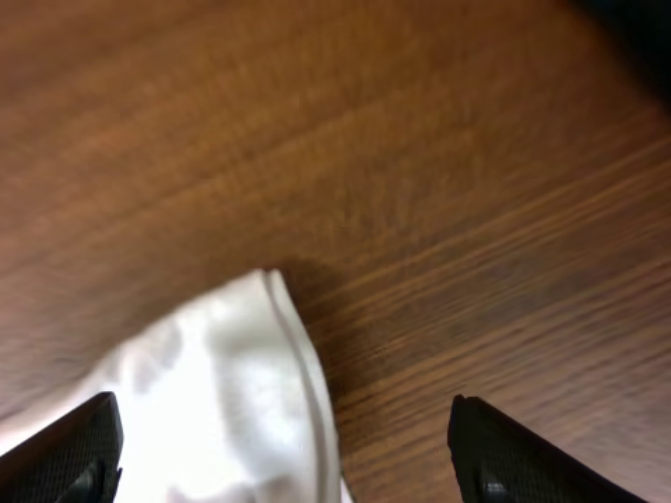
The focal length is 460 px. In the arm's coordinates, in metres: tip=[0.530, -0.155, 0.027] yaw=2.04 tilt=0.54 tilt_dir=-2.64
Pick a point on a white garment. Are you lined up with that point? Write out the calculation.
White garment: at (213, 379)
Spot straight below the gripper: (296, 390)
Gap right in the picture ≈ -0.022 m
Gap up in the picture ≈ 0.002 m
Picture right, in the arm's axes = (cos(yaw), sin(yaw)) = (cos(2.04), sin(2.04)) = (-0.452, 0.892)
Picture up, in the arm's axes = (-sin(yaw), cos(yaw)) = (-0.892, -0.452)
Move = gap right · picture right + gap up · picture up = -0.022 · (-0.452, 0.892) + 0.002 · (-0.892, -0.452) = (0.008, -0.021) m
New position = tip + move = (0.530, -0.155) + (0.008, -0.021) = (0.538, -0.176) m
Distance to move = √(0.008² + (-0.021)²) = 0.022 m
Lined up (within 0.02 m)? 0.022 ≥ 0.02, so no
